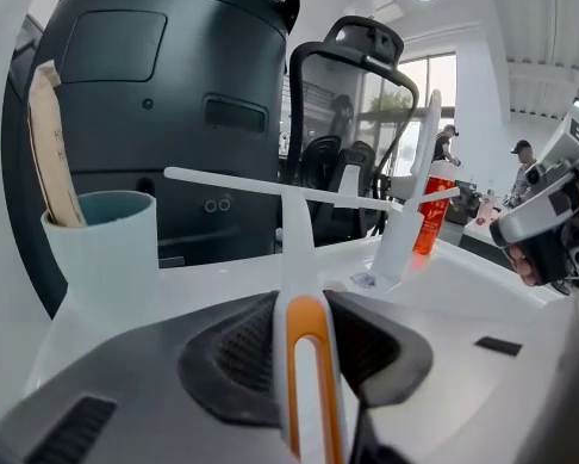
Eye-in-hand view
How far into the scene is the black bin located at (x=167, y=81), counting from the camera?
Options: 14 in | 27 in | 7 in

7 in

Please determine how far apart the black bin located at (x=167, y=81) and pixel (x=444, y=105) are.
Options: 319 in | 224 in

224 in

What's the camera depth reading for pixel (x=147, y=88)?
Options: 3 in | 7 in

7 in

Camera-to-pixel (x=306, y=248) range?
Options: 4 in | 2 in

4 in

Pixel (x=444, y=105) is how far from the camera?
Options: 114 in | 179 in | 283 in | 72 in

114 in

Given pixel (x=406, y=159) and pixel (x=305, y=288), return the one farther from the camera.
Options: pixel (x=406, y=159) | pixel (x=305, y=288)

pixel (x=406, y=159)

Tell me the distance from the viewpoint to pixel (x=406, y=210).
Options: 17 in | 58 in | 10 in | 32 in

10 in

